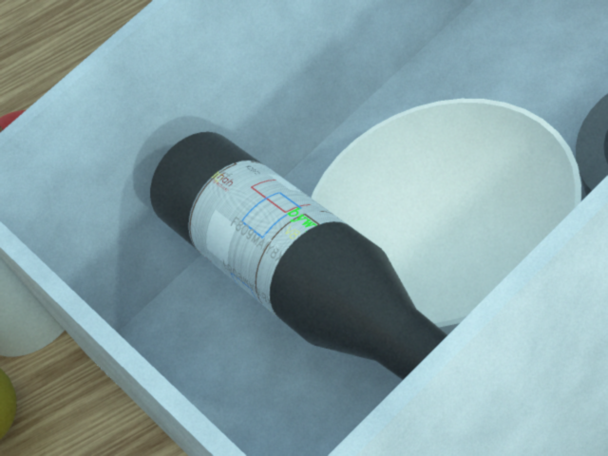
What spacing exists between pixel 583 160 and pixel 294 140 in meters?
0.190

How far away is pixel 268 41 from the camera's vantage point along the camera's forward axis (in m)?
0.794

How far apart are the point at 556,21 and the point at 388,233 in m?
0.190

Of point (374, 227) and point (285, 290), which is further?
point (374, 227)

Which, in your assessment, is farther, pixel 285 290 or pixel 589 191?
pixel 589 191

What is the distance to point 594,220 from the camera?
553mm

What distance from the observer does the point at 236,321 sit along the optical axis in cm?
80.1

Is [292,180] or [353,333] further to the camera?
[292,180]

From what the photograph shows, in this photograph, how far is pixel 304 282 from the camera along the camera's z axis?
25.63 inches

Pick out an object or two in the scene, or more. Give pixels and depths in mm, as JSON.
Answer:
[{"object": "bottle", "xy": [290, 253], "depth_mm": 662}]

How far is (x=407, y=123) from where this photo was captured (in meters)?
0.779

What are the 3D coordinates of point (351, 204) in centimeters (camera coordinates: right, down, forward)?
(2.8, -1.4, 78.2)

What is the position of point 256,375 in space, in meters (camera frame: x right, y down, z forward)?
(-0.028, 0.085, 0.772)

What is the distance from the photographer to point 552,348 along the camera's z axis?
0.580 m

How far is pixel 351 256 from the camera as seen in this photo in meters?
0.652

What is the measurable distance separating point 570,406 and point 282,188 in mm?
189

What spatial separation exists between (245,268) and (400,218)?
14.0 cm

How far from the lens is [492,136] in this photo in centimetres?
77.2
